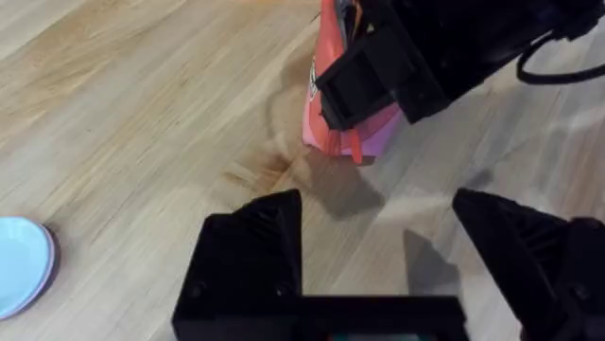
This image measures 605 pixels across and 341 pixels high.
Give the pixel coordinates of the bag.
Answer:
(330, 128)

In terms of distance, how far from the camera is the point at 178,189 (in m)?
0.31

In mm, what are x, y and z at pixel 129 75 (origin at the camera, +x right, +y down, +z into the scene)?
(-178, -103, 361)

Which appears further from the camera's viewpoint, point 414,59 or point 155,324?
point 155,324

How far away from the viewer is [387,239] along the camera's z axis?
0.976 feet

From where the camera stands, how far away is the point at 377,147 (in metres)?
0.32

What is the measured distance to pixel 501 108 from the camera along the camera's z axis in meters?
0.36

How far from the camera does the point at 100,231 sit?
0.956ft

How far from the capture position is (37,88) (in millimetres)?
350

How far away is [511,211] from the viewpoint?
0.478 ft

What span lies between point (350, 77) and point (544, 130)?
0.892ft

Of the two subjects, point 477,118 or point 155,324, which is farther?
point 477,118

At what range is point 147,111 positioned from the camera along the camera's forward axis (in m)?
0.34

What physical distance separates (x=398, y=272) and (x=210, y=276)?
0.619 feet

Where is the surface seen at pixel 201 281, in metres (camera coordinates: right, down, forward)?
(-0.041, 0.045, 0.143)

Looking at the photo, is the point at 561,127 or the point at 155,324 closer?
the point at 155,324

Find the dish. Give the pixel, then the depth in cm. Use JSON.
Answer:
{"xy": [19, 265], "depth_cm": 26.8}

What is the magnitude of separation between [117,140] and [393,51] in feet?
0.90

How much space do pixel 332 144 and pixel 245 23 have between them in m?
0.20
